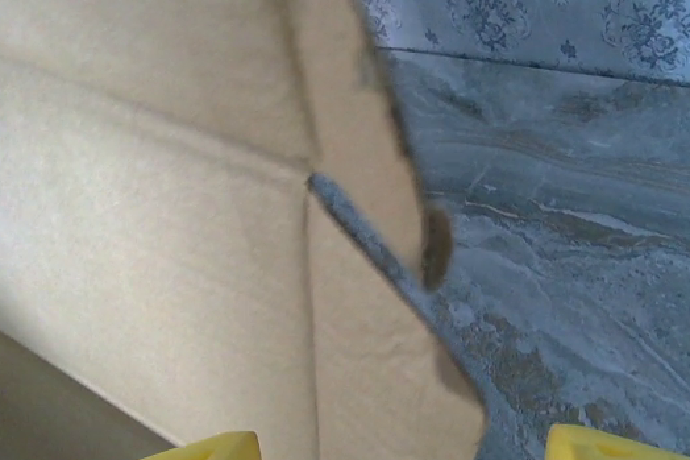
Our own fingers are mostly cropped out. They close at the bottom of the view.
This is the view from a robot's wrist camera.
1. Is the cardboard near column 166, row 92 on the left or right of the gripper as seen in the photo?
Left
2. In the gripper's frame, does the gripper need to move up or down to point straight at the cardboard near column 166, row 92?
Up
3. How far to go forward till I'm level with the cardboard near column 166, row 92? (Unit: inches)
1.9 inches
